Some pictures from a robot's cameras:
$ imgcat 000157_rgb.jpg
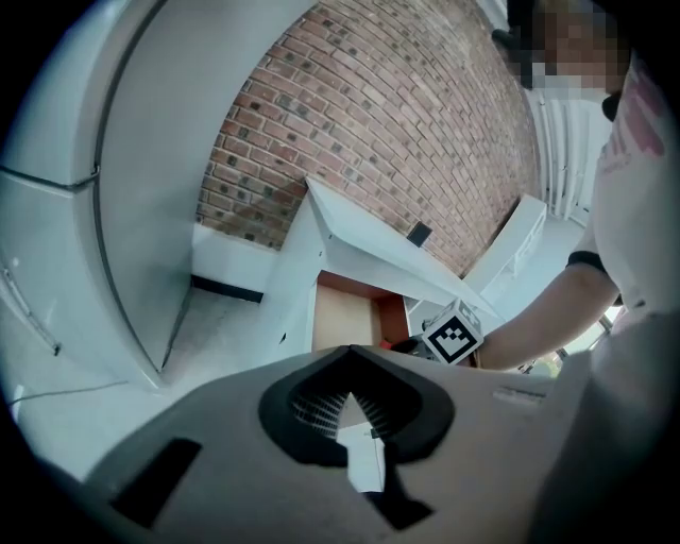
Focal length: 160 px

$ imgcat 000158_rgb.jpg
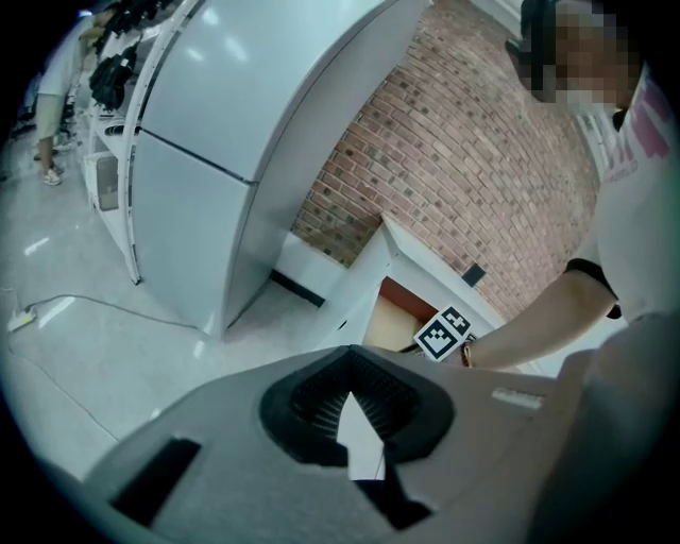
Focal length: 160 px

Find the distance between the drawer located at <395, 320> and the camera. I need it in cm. The picture puts the drawer located at <395, 320> at a depth of 53 cm.
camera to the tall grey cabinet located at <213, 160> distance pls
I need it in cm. The tall grey cabinet located at <213, 160> appears at a camera distance of 23 cm.
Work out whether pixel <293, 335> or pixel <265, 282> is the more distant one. Of pixel <293, 335> and pixel <265, 282>, the one sitting further away is pixel <265, 282>.
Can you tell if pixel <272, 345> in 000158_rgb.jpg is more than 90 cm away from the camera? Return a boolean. false
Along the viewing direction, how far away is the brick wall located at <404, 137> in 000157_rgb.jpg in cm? The brick wall located at <404, 137> in 000157_rgb.jpg sits 63 cm from the camera.
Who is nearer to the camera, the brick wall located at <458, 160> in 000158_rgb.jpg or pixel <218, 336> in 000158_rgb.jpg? Of the brick wall located at <458, 160> in 000158_rgb.jpg and pixel <218, 336> in 000158_rgb.jpg, nearest the camera position is pixel <218, 336> in 000158_rgb.jpg.
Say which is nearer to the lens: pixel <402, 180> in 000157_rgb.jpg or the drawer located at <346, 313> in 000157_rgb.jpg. When pixel <402, 180> in 000157_rgb.jpg and the drawer located at <346, 313> in 000157_rgb.jpg are compared by distance to the camera, the closer is the drawer located at <346, 313> in 000157_rgb.jpg.
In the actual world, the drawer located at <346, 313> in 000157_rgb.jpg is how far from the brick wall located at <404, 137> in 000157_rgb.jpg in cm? distance from the drawer located at <346, 313> in 000157_rgb.jpg to the brick wall located at <404, 137> in 000157_rgb.jpg is roughly 84 cm
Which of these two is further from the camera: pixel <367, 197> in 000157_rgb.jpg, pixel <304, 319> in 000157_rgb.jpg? Comparing pixel <367, 197> in 000157_rgb.jpg with pixel <304, 319> in 000157_rgb.jpg, the object at greater depth is pixel <367, 197> in 000157_rgb.jpg.
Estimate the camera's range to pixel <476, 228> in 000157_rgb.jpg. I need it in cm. Pixel <476, 228> in 000157_rgb.jpg is at a depth of 122 cm.
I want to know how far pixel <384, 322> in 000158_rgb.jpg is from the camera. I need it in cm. The z-distance from the camera to pixel <384, 322> in 000158_rgb.jpg is 51 cm.
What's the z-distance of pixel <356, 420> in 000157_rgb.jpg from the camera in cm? Along the camera's viewing axis, pixel <356, 420> in 000157_rgb.jpg is 24 cm out.
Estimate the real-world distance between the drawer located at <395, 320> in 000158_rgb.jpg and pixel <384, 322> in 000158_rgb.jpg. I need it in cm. Pixel <384, 322> in 000158_rgb.jpg lies at a distance from the drawer located at <395, 320> in 000158_rgb.jpg of about 5 cm.
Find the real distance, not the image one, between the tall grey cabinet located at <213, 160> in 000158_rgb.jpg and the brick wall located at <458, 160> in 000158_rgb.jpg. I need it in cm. Taking depth into account, the tall grey cabinet located at <213, 160> in 000158_rgb.jpg and the brick wall located at <458, 160> in 000158_rgb.jpg are 104 cm apart.
